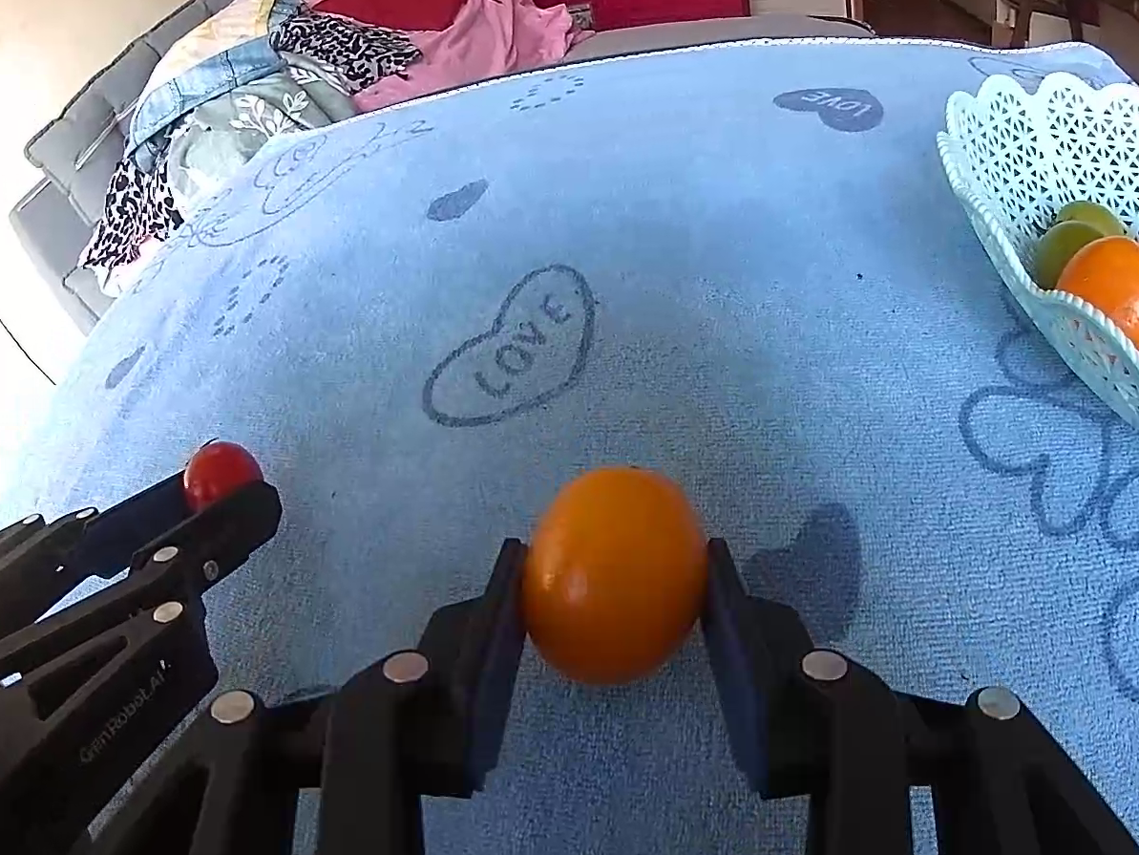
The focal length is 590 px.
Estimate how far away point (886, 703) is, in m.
0.066
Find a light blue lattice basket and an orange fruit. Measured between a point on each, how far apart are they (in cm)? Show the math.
Light blue lattice basket: at (1016, 152), depth ≈ 17.8 cm
Orange fruit: at (613, 584), depth ≈ 9.9 cm
Difference across the image ≈ 21.1 cm
Depth difference = 17.8 - 9.9 = 7.9 cm
Straight-line distance = √(difference across the image² + depth difference²) = √(21.1² + 7.9²) = 22.5 cm
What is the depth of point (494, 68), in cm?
139.7
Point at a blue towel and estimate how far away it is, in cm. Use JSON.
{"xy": [761, 299], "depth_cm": 19.8}
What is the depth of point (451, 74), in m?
1.216
